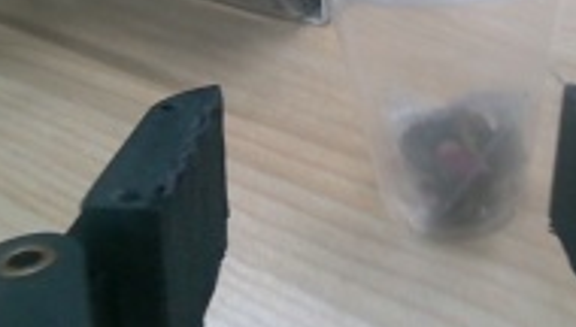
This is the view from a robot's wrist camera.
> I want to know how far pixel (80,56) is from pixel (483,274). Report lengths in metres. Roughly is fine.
Around 0.22 m.
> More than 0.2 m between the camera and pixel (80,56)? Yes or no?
Yes.
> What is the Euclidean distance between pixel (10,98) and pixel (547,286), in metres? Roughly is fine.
Best guess: 0.25 m.
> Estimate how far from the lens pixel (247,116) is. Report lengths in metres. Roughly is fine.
That's 0.27 m.
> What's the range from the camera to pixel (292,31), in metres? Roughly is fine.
0.31 m.
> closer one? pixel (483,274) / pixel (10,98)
pixel (483,274)
